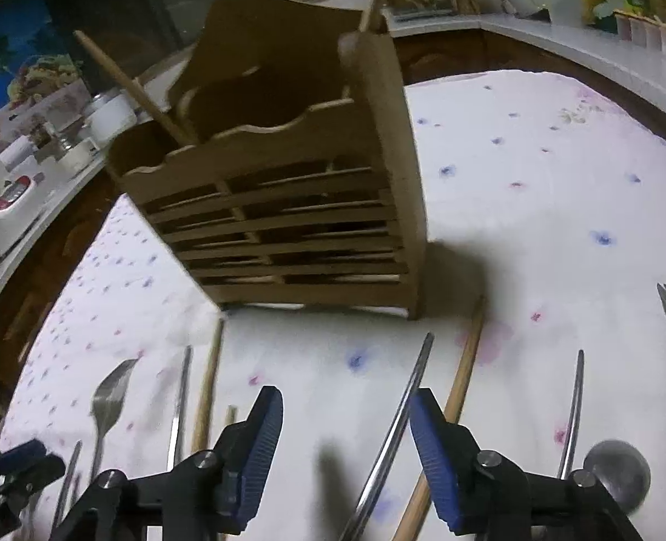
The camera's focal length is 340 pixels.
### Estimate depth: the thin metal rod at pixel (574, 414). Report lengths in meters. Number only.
0.108

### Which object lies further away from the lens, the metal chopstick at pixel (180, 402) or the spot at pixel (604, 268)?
metal chopstick at pixel (180, 402)

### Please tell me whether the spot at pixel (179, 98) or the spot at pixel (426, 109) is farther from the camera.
spot at pixel (426, 109)

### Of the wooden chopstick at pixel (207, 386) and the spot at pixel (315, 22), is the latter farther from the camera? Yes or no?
no

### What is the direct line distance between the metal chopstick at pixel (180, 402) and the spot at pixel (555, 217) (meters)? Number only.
0.269

